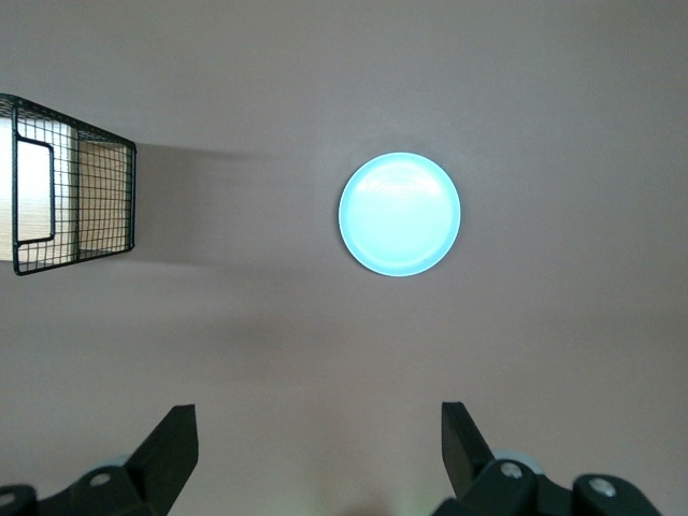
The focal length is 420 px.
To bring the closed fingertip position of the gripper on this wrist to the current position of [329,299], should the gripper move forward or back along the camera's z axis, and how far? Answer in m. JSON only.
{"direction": "forward", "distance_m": 0.483}

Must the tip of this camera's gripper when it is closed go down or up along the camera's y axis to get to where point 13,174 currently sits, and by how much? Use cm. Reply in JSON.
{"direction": "up", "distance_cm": 13.4}

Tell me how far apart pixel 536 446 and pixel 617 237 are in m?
0.374

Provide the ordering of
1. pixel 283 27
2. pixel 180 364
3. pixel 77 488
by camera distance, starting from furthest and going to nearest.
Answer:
pixel 180 364 > pixel 283 27 > pixel 77 488

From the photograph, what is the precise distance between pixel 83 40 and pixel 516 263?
0.715 metres

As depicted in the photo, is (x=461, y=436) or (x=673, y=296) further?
(x=673, y=296)

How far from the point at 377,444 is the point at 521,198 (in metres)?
0.459

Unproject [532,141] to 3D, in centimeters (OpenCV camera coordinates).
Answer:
(28.5, -18.2, 63.5)

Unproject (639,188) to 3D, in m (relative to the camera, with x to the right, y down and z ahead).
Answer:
(0.465, -0.113, 0.655)

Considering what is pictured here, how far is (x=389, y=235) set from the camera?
63.8cm

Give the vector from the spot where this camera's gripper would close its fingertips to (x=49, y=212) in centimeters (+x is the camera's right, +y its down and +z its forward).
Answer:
(-31.5, -11.2, 28.8)

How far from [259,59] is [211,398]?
1.698 ft

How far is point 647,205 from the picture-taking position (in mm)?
660

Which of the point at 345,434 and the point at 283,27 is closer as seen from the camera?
the point at 283,27

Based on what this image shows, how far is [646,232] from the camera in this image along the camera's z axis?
2.183 feet

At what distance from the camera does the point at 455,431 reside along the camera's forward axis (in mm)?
128

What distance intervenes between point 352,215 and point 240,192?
16.9cm

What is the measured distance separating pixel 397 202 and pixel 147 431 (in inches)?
20.93

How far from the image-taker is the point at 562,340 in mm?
680

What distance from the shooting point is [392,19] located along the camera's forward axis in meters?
0.599

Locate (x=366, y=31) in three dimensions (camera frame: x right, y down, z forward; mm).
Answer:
(28, -331, 599)

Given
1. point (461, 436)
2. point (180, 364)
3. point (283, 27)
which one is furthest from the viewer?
point (180, 364)

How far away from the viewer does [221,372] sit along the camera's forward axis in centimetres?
65.0

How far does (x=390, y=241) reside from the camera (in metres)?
0.639

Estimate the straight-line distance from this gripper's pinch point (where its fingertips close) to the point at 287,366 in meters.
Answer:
0.510

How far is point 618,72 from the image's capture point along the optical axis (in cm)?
62.9

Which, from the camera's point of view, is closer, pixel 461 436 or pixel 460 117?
pixel 461 436
